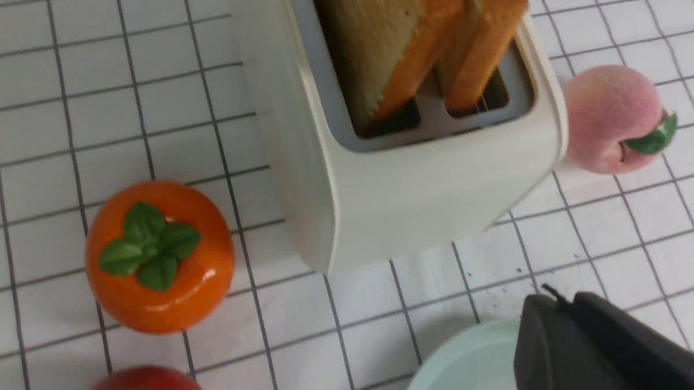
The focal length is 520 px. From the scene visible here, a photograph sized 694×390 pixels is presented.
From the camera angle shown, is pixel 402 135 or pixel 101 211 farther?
pixel 101 211

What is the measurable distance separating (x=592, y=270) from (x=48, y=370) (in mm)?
363

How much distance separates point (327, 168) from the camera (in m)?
0.213

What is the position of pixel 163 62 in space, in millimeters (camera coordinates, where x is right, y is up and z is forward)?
(-136, 99, 394)

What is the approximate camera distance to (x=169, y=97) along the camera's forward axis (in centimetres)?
38.7

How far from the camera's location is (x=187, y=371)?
0.327m

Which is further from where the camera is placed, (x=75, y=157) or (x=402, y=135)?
(x=75, y=157)

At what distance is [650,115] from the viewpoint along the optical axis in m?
0.343

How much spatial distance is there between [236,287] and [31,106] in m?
0.191

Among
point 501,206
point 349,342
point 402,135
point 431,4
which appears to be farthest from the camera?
point 349,342

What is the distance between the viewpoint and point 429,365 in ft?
1.092

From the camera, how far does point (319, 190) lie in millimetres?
228

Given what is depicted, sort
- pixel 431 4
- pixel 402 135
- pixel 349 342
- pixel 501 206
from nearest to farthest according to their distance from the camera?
pixel 431 4
pixel 402 135
pixel 501 206
pixel 349 342

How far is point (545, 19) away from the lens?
0.442 m

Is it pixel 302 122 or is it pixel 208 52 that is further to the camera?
pixel 208 52

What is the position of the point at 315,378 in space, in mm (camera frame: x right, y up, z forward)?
(-20, -116, 331)

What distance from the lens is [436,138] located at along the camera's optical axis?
0.225m

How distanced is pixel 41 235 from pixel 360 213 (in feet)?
0.777

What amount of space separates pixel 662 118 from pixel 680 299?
0.444 feet

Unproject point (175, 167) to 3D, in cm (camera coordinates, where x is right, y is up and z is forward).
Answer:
(-12.0, 2.0, 37.1)

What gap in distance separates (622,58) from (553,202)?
0.498 feet

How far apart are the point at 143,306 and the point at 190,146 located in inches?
5.04

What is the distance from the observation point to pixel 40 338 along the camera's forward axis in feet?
1.055
